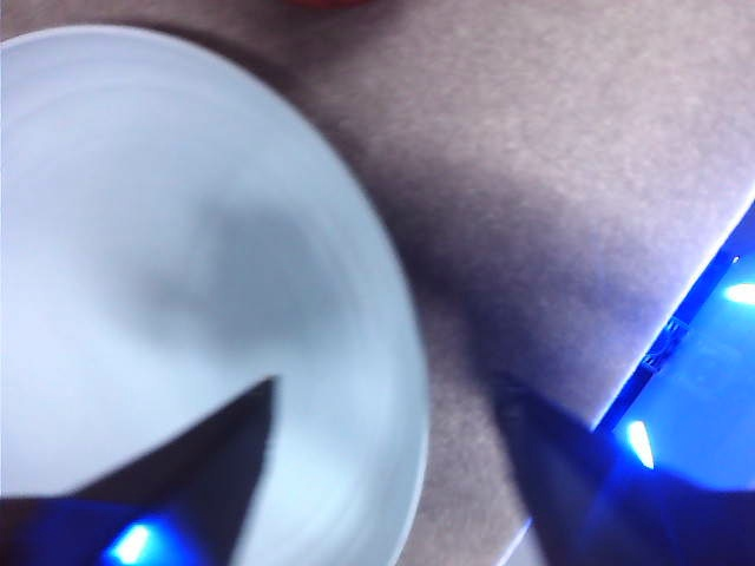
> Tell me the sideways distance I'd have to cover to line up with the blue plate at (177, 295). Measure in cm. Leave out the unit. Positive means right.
-6.6
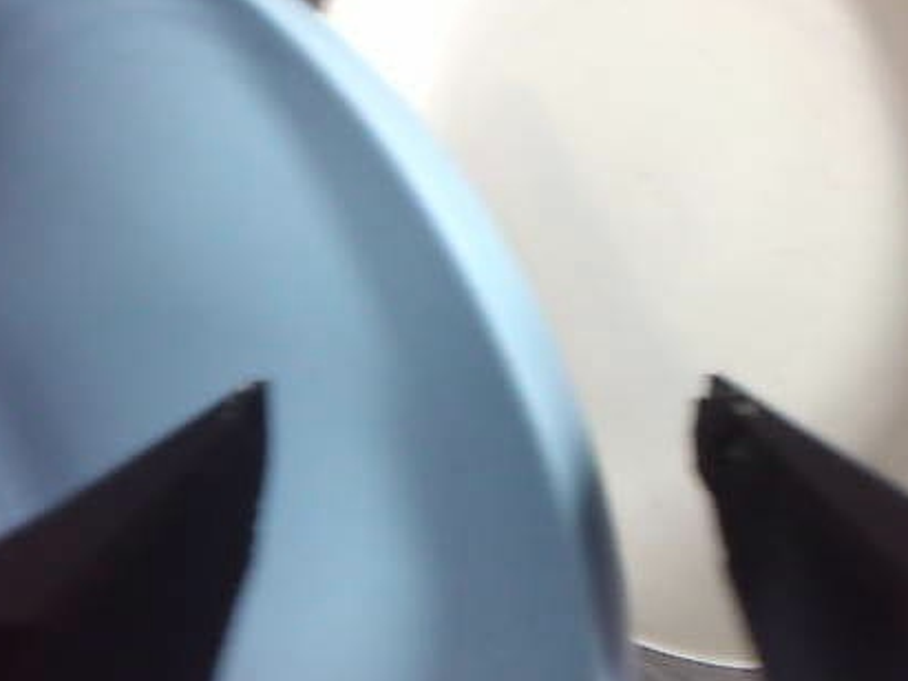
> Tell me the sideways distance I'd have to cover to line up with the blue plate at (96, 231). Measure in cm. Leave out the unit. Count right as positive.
-7.4
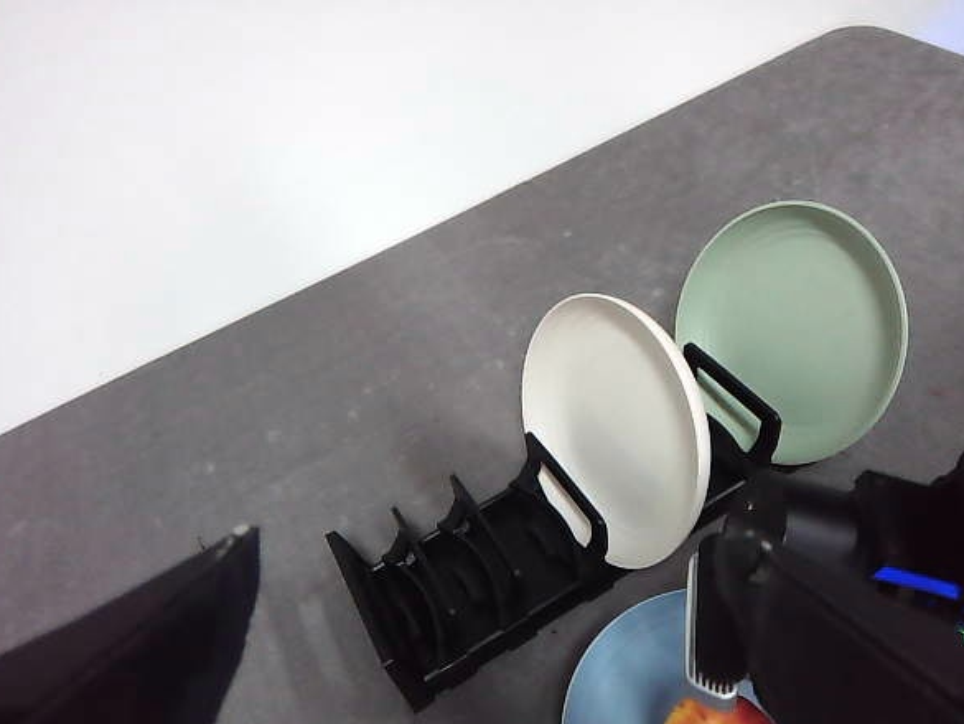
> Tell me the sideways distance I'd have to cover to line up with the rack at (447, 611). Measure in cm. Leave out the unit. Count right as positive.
-3.3
